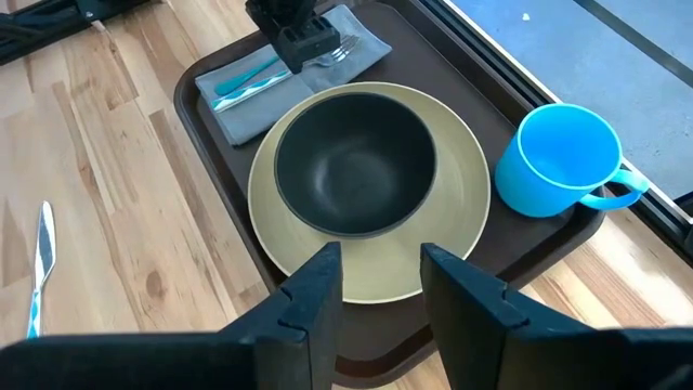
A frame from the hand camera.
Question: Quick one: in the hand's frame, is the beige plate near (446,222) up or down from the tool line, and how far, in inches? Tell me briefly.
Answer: You'd move 3.9 inches down.

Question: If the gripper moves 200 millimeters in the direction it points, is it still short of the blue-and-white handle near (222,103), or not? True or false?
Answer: True.

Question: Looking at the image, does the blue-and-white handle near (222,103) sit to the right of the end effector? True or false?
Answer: False.

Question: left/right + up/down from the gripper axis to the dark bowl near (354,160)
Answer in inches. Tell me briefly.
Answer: Go 0.4 inches to the left and 1.7 inches down.

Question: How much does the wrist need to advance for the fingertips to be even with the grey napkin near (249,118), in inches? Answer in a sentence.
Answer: To be level with the grey napkin near (249,118), the gripper must still advance 13.7 inches.

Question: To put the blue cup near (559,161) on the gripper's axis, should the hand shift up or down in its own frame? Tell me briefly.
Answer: Move the gripper down.

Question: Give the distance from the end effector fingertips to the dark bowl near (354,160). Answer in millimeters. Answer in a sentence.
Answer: From the end effector fingertips to the dark bowl near (354,160) it is 281 millimeters.

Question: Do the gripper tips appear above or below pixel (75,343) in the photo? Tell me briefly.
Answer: The gripper tips appear above pixel (75,343) in the photo.

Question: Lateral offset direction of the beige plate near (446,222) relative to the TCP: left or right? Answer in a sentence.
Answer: In this image, the beige plate near (446,222) sits on the gripper's right.

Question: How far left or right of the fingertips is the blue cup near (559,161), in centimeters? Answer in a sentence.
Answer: I need to move sideways to line up with the blue cup near (559,161), and the move is 20.3 centimeters to the right.

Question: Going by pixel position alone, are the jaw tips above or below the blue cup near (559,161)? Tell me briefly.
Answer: In the image, the jaw tips are below the blue cup near (559,161).

